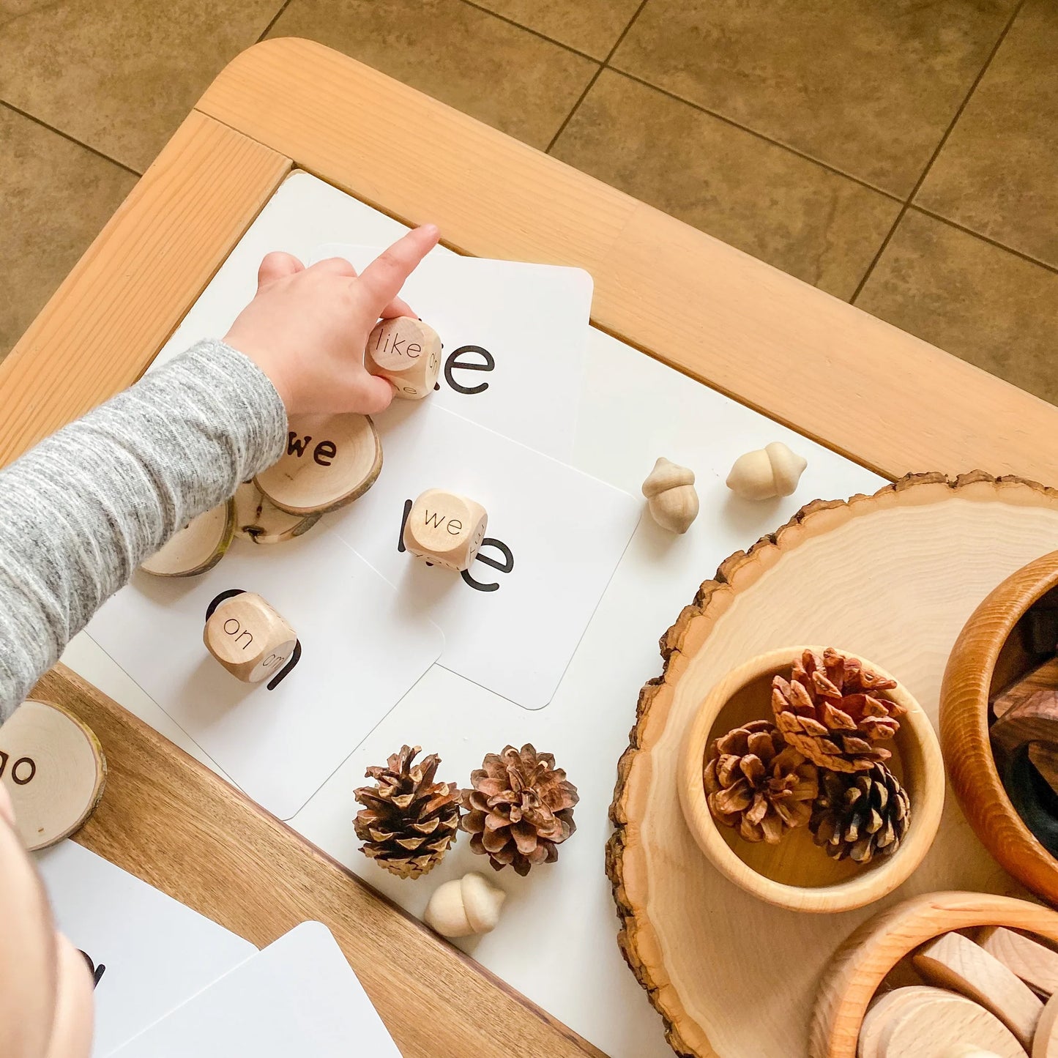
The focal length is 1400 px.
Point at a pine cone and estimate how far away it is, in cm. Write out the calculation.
Position in the image: (408, 815)
Opposite edges: (403, 877), (411, 746)
Span in the image = √((411 − 403)² + (877 − 746)²) = 131 px
True span ≈ 4.7 cm
Depth = focal length × true span ÷ span in the image = 1400 × 4.7 ÷ 131 = 50.2 cm
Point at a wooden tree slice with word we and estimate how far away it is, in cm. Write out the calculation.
Position in the image: (323, 463)
Opposite edges: (266, 497), (377, 430)
Span in the image = √((377 − 266)² + (497 − 430)²) = 130 px
True span ≈ 4.9 cm
Depth = focal length × true span ÷ span in the image = 1400 × 4.9 ÷ 130 = 52.8 cm
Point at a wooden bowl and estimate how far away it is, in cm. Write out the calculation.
Position in the image: (798, 850)
Opposite edges: (686, 735), (918, 862)
Span in the image = √((918 − 686)² + (862 − 735)²) = 264 px
True span ≈ 8.6 cm
Depth = focal length × true span ÷ span in the image = 1400 × 8.6 ÷ 264 = 45.6 cm
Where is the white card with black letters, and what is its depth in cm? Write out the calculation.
Position in the image: (313, 690)
Opposite edges: (88, 632), (430, 665)
Span in the image = √((430 − 88)² + (665 − 632)²) = 344 px
True span ≈ 13.1 cm
Depth = focal length × true span ÷ span in the image = 1400 × 13.1 ÷ 344 = 53.3 cm
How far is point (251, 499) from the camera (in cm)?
54.0
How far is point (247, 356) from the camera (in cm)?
52.5
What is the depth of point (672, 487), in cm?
53.3
